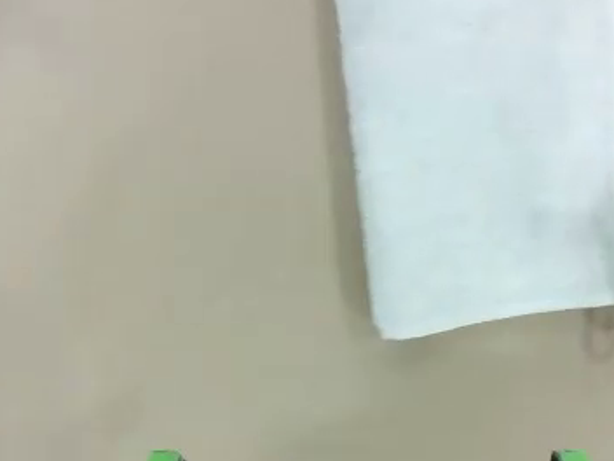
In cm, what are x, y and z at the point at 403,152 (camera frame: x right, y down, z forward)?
(5.0, -4.1, 32.7)

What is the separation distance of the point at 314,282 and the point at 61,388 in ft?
0.521

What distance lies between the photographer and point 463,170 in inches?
12.96

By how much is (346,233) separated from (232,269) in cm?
6.3

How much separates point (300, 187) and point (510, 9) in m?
0.149

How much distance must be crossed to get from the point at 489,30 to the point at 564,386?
0.691ft

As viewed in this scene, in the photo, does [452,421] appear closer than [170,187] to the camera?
No

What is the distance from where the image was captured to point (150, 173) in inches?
12.83

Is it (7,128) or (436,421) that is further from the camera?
(436,421)

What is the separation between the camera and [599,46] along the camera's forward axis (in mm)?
321

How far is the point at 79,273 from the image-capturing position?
13.05 inches

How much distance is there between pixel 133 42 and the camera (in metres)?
0.316

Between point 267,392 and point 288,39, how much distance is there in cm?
19.0

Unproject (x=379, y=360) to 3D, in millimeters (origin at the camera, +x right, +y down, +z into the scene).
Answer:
(40, 72, 343)

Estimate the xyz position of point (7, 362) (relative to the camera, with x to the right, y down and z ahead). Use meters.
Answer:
(-0.176, 0.072, 0.337)

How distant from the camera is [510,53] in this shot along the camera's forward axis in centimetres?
32.1

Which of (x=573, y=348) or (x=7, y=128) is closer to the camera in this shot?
(x=7, y=128)

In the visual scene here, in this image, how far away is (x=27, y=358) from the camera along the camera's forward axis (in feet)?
1.104

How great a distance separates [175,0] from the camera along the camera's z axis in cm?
31.4

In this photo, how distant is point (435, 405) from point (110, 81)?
0.832 ft

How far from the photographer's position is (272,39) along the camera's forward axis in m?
0.318
